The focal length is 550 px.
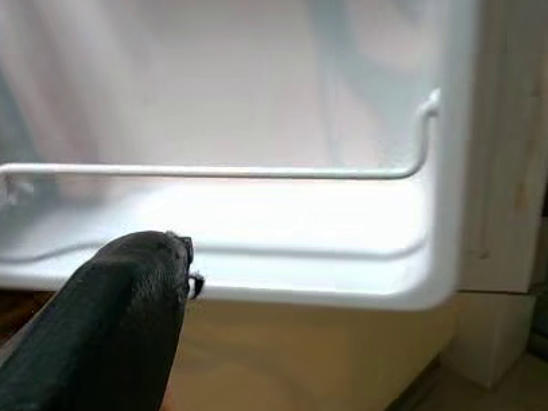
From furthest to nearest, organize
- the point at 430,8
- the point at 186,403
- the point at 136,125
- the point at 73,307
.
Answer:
the point at 186,403 → the point at 136,125 → the point at 430,8 → the point at 73,307

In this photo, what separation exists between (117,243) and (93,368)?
1.12 inches

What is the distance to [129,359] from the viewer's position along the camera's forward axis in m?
0.075

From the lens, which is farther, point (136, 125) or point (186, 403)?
point (186, 403)

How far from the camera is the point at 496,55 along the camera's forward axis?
20.1cm

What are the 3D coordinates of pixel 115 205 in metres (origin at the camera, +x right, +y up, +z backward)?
(-0.080, 0.000, -0.290)

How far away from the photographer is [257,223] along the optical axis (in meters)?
0.261

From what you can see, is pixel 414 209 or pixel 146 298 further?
pixel 414 209

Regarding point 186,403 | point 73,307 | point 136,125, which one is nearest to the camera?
point 73,307

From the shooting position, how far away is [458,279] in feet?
0.786

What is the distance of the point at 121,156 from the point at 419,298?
17.5 cm

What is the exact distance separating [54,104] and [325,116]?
0.468ft

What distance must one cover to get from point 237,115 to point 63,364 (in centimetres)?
22.4

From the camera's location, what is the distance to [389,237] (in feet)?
0.775

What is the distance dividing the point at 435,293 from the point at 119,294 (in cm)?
17.9

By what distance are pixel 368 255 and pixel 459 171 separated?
2.14 inches

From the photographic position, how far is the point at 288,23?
0.818ft

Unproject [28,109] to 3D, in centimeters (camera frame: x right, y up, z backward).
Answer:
(-12.8, 5.1, -30.4)

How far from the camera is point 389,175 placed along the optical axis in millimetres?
244

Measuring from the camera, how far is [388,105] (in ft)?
0.833

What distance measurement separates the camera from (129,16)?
267 millimetres

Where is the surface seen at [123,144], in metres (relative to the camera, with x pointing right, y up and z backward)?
(-0.080, 0.032, -0.302)

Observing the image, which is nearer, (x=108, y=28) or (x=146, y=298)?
(x=146, y=298)
